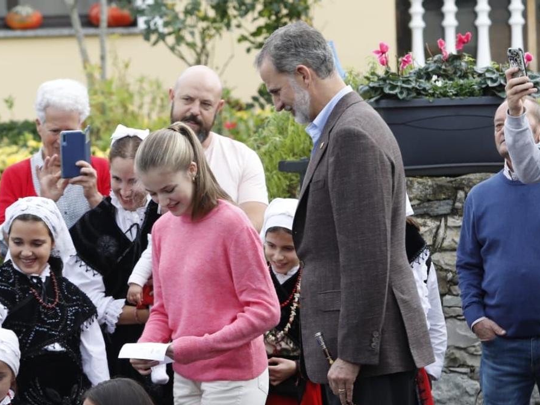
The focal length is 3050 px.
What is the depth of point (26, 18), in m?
28.031
